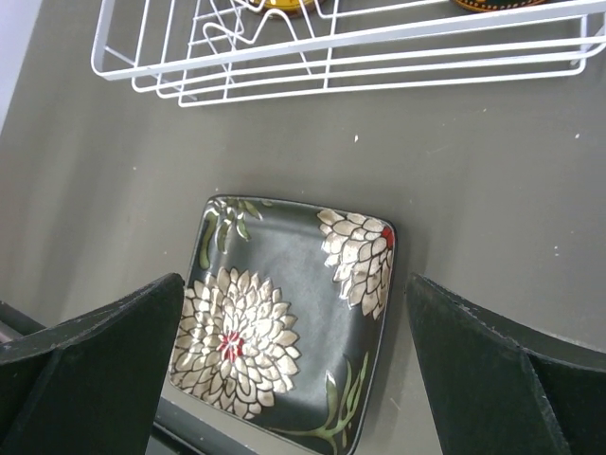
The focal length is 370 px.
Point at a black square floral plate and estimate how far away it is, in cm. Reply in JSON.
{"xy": [278, 341], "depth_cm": 33.4}
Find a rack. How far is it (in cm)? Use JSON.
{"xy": [418, 47], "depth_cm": 32.5}
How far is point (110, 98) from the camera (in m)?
0.49
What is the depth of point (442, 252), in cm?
29.5
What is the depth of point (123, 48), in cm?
49.3
